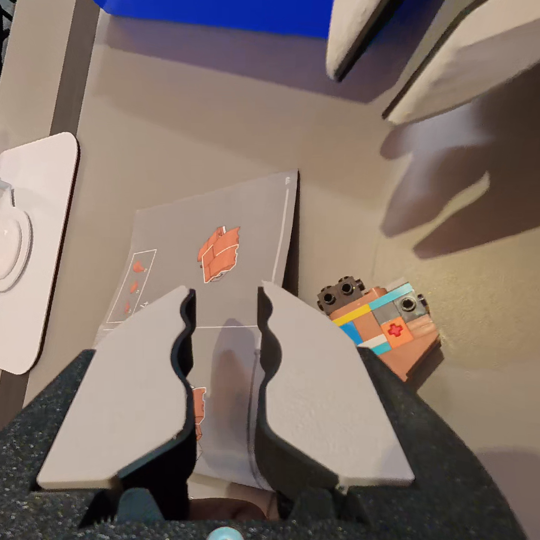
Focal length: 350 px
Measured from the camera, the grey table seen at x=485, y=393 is 14.2 cm away.
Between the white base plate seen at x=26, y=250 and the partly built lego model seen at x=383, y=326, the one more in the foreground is the partly built lego model.
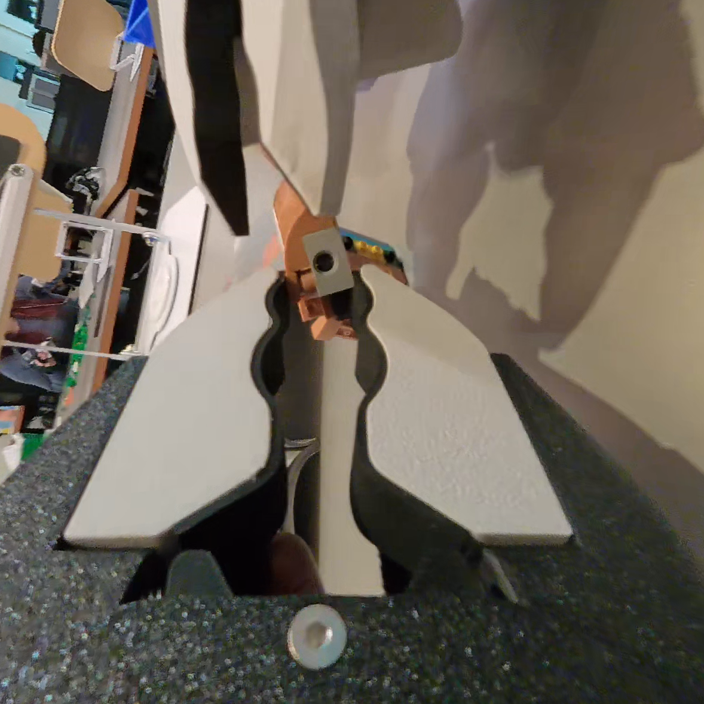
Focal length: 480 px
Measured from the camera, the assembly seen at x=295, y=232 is 11.7 cm away.
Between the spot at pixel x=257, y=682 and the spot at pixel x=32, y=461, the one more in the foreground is the spot at pixel x=257, y=682.
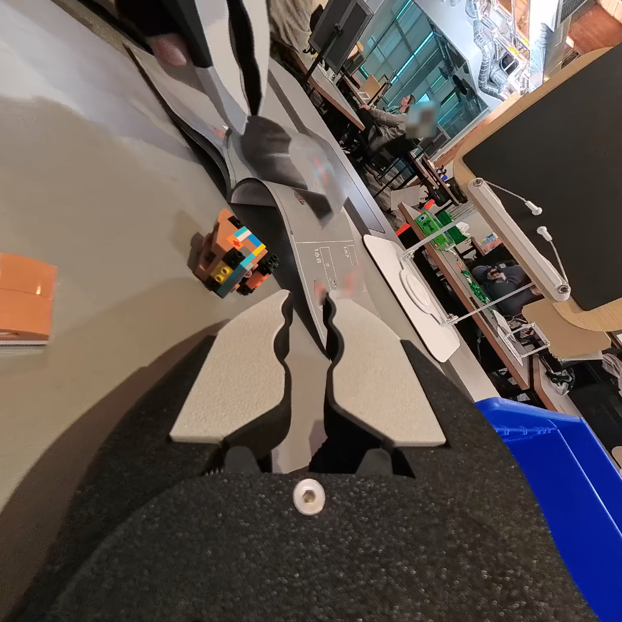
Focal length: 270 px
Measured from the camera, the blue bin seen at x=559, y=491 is 27.5 cm away.
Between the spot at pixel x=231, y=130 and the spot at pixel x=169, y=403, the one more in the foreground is the spot at pixel x=169, y=403.
